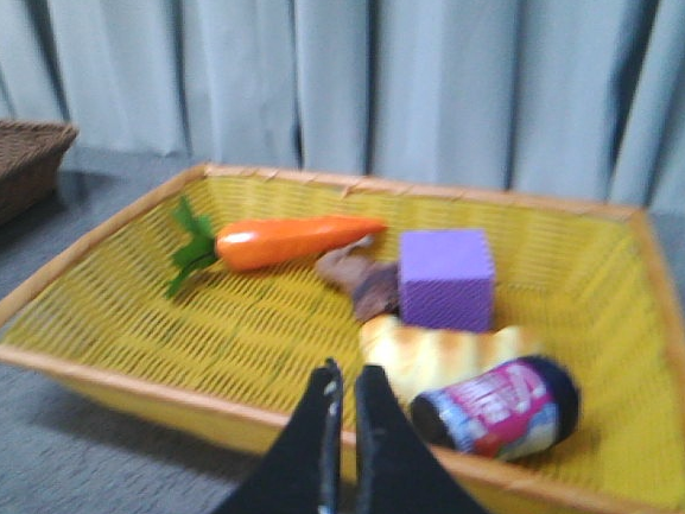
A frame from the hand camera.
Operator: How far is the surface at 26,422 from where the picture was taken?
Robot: 0.360 meters
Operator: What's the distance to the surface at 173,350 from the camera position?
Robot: 0.407 meters
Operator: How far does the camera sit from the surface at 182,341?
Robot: 0.417 meters
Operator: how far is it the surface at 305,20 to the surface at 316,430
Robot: 0.586 meters
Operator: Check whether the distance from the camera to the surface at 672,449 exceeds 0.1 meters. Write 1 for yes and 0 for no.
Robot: 1
